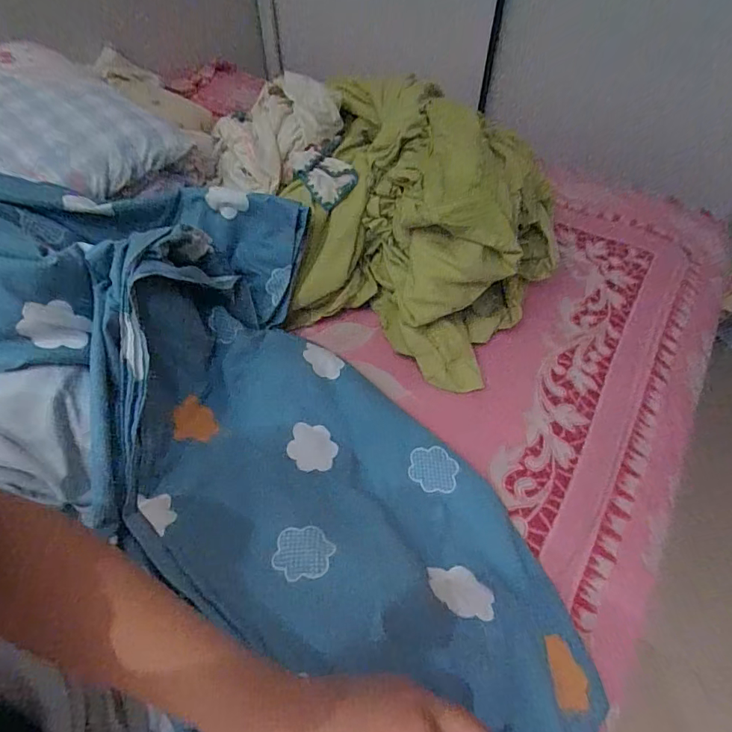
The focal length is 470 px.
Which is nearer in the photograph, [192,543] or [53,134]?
[192,543]

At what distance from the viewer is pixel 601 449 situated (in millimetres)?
630

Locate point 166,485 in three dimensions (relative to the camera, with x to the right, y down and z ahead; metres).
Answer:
(-0.204, 0.122, 0.481)

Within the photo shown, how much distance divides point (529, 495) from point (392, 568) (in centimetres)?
24.9

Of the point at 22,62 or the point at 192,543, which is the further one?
the point at 22,62

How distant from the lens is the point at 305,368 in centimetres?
66.0

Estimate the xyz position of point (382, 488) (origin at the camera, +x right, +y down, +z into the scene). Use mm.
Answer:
(20, 142, 549)

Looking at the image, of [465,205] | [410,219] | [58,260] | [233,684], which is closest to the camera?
[233,684]

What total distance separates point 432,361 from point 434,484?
20.5 cm

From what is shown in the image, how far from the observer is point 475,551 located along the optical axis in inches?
18.62

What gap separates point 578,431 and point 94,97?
83.4cm

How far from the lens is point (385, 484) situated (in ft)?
1.817

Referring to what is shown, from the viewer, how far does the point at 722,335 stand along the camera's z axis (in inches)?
60.03

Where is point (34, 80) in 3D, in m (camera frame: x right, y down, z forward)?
(-0.487, -0.420, 0.694)

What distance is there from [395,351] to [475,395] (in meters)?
0.136

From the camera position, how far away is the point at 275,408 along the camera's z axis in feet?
2.015

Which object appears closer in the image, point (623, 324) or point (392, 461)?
point (392, 461)

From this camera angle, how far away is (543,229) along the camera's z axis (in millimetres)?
776

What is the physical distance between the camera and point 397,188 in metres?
0.703

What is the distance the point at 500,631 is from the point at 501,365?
39.8 cm

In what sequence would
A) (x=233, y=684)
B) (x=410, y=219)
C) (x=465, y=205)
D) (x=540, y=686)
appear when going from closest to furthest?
(x=233, y=684)
(x=540, y=686)
(x=465, y=205)
(x=410, y=219)

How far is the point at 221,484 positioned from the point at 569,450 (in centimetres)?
44.3

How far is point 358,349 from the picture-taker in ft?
2.435
